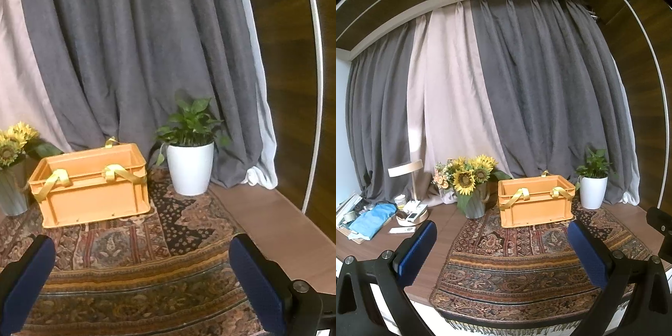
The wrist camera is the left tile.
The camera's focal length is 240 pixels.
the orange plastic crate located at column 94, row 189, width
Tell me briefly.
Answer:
Looks like 28.5 centimetres.
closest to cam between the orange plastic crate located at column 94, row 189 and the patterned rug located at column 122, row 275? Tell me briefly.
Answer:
The closer one is the patterned rug.
